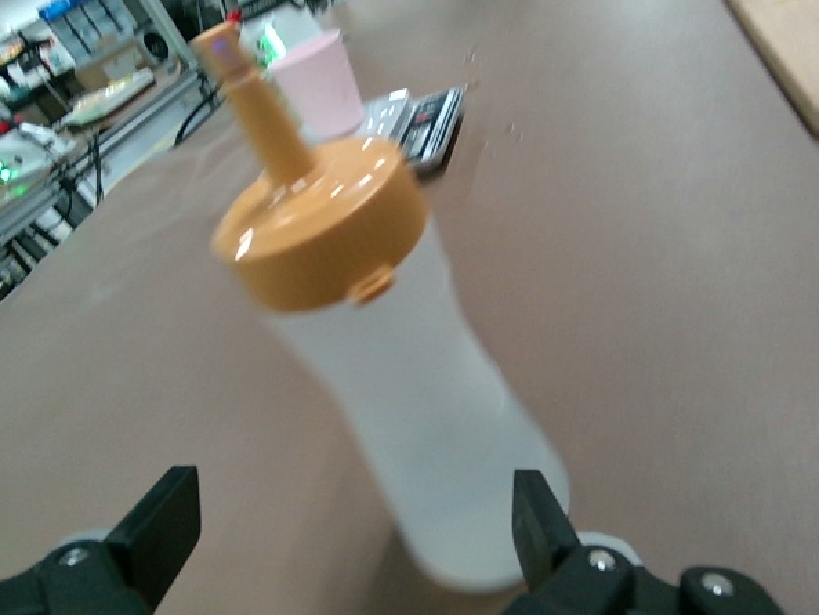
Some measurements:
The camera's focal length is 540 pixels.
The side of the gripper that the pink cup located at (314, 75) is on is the left.
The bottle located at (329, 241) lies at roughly 127 millimetres from the camera.
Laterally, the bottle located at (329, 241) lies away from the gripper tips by 5 millimetres left.
